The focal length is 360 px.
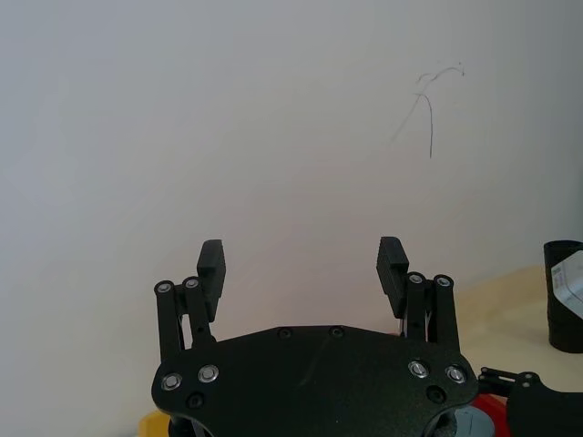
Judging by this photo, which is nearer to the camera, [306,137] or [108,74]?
[108,74]

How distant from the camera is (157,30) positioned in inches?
16.83

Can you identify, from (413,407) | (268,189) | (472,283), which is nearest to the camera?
(413,407)

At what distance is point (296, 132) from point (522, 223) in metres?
0.52

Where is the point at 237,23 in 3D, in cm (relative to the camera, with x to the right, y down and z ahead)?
(-6.9, -25.5, 46.1)

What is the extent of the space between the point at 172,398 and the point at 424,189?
60.4cm

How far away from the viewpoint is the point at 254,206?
0.52 meters

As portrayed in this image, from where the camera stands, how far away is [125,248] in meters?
0.46

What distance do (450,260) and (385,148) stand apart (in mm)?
265

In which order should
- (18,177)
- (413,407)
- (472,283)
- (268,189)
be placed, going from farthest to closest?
(472,283), (268,189), (18,177), (413,407)

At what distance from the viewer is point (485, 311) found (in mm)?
644

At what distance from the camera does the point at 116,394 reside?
46.1 cm

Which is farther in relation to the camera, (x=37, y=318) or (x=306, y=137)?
(x=306, y=137)

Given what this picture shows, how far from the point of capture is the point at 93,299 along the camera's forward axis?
44.6 cm

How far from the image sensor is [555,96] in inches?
27.65

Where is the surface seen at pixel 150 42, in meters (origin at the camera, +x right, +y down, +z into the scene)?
(-0.168, -0.213, 0.427)

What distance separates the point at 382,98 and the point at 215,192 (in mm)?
299

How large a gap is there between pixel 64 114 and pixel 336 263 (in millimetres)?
426

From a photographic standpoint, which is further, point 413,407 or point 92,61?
point 92,61

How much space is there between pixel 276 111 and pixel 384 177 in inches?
8.62

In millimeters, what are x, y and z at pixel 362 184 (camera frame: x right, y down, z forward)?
(117, -58, 589)

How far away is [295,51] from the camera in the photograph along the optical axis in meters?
0.50

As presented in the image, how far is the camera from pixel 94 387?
451 millimetres
